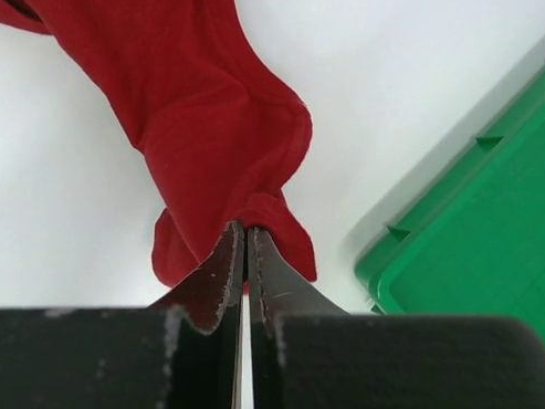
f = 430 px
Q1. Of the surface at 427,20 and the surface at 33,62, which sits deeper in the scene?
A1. The surface at 427,20

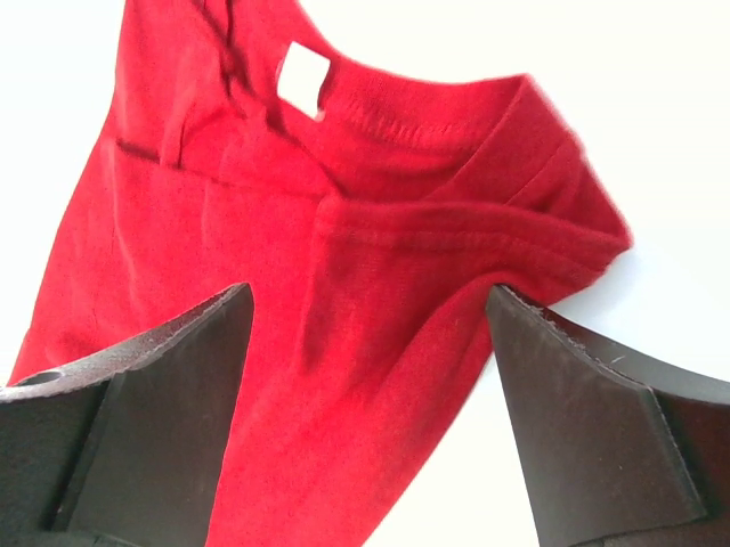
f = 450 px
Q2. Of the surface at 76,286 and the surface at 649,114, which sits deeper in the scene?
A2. The surface at 76,286

